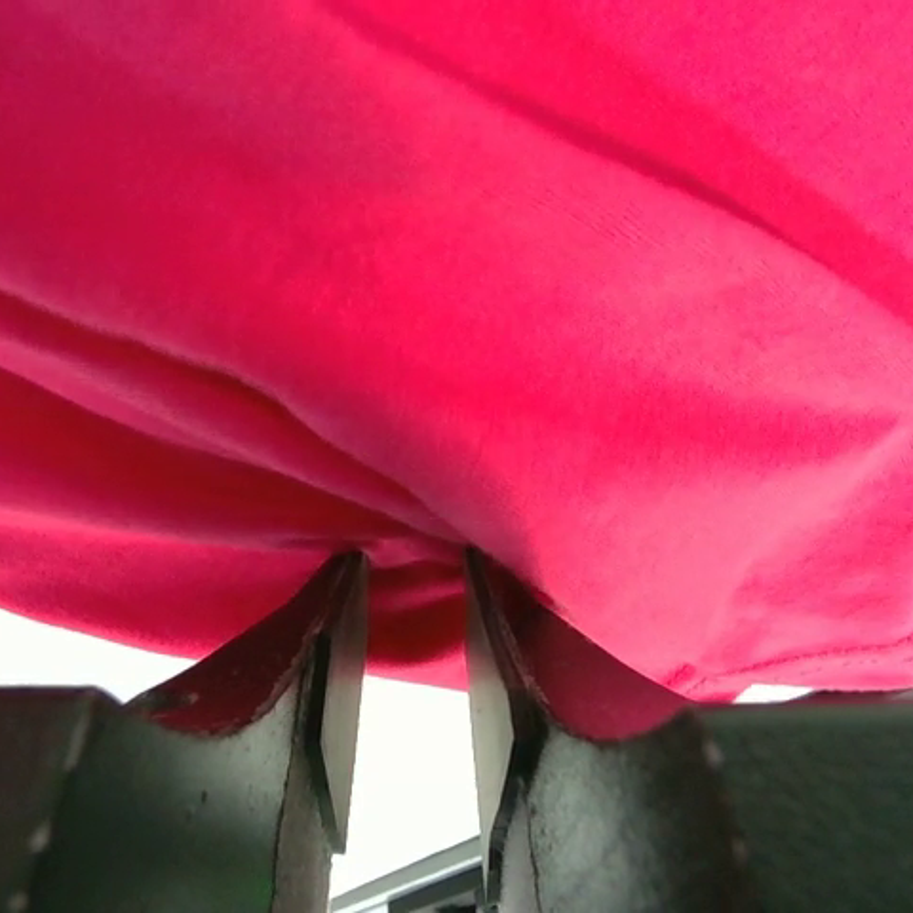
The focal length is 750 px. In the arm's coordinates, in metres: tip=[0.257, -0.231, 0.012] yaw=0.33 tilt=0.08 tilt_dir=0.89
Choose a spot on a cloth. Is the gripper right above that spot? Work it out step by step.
Cloth: at (194, 299)
Where the gripper would land: (411, 552)
Error right in the image ~ -0.027 m
Error up in the image ~ 0.065 m
Image right, in the arm's axes = (cos(yaw), sin(yaw)) = (cos(0.33), sin(0.33)) = (0.946, 0.324)
Image up, in the arm's axes = (-sin(yaw), cos(yaw)) = (-0.324, 0.946)
Move = error right * image right + error up * image up = -0.027 * (0.946, 0.324) + 0.065 * (-0.324, 0.946) = (-0.047, 0.053) m
Goal = tip + move = (0.257, -0.231) + (-0.047, 0.053) = (0.210, -0.178) m
Length of the move = sqrt((-0.047)**2 + 0.053**2) = 0.071 m
Lined up (within 0.02 m)? 0.071 >= 0.02, so no
